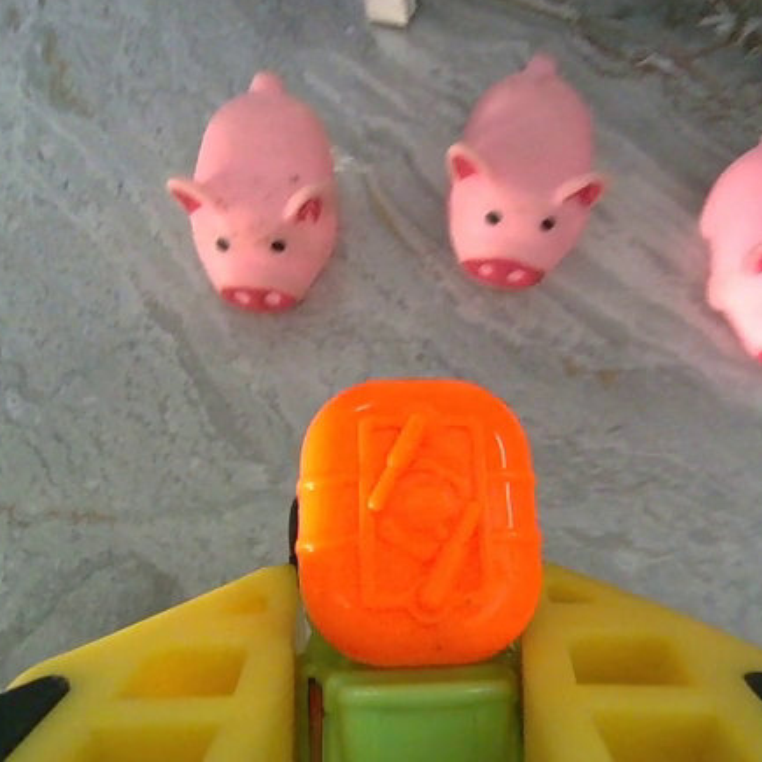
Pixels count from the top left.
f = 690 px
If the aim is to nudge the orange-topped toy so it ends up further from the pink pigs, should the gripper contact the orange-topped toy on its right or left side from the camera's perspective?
right
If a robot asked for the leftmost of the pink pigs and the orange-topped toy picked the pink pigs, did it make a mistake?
yes
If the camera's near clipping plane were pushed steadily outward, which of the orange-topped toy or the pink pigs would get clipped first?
the orange-topped toy
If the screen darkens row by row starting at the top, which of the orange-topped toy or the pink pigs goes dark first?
the pink pigs
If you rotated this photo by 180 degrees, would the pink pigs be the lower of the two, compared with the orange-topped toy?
yes
